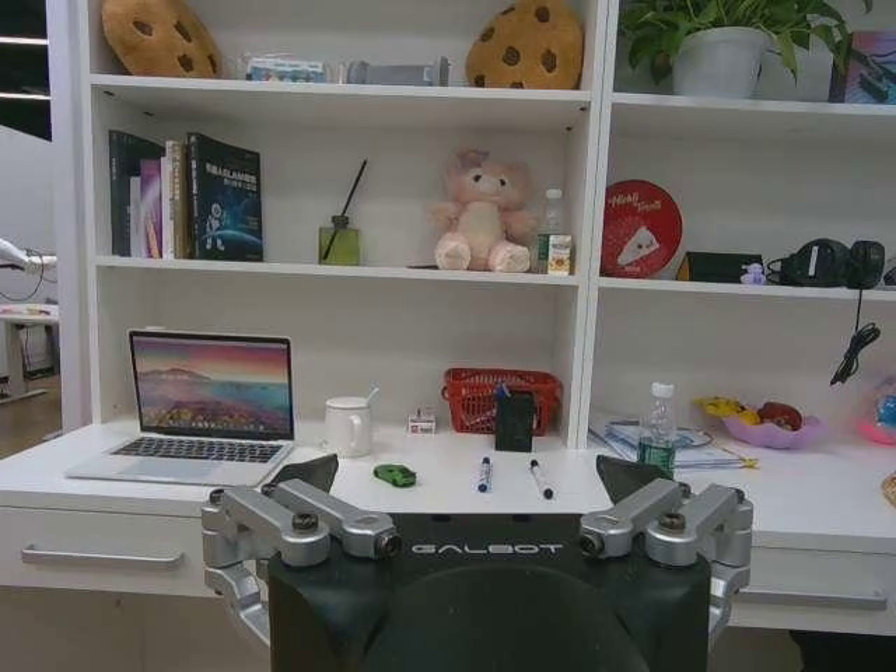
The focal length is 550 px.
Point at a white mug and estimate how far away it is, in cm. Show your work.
Pixel: (347, 426)
Edges: (351, 396), (351, 457)
Apparent span = 457 − 396 = 61 px
Actual span ≈ 10.9 cm
Depth = focal length × actual span / apparent span = 550 × 10.9 / 61 = 98.3 cm
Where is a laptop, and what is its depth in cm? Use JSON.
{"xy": [212, 392], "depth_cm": 100.9}
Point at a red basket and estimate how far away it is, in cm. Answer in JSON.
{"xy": [469, 402], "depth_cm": 116.0}
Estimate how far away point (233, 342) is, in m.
0.97
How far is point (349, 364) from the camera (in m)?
1.33
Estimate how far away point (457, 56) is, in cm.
123.0
